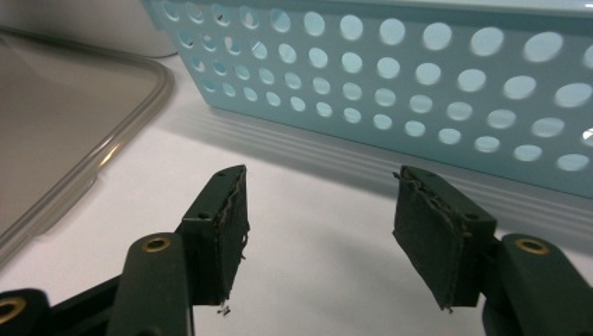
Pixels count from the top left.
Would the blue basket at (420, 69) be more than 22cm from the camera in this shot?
No.

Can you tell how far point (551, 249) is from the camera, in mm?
62mm.

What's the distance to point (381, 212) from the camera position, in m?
Estimated at 0.142m.

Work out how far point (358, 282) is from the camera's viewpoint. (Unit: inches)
It's 4.9in away.

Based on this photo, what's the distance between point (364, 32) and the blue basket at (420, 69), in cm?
That's roughly 2.5cm.

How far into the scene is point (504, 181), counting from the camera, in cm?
I'd say 14.1cm.

